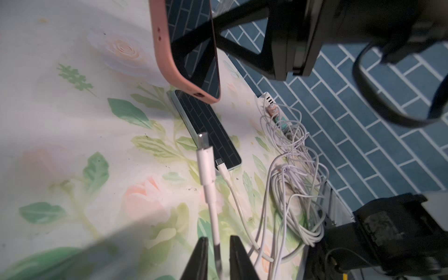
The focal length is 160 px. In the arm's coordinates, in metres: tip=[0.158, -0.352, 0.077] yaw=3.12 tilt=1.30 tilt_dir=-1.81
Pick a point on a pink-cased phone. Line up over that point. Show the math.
Pink-cased phone: at (170, 72)
Where the gripper would land: (169, 259)
Gap right in the image: about -0.063 m
Gap up in the image: about 0.065 m
Image right, in the arm's axes = (cos(yaw), sin(yaw)) = (cos(3.12), sin(3.12)) = (-1.000, 0.022)
Image up, in the arm's axes = (-sin(yaw), cos(yaw)) = (-0.022, -1.000)
Move = gap right * image right + gap up * image up = -0.063 * (-1.000, 0.022) + 0.065 * (-0.022, -1.000) = (0.062, -0.066) m
Target = tip + move = (0.158, -0.352) + (0.062, -0.066) = (0.220, -0.418) m
Distance to move = sqrt(0.062^2 + (-0.066)^2) = 0.091 m
Lined up already (within 0.02 m)? 0.091 >= 0.02, so no
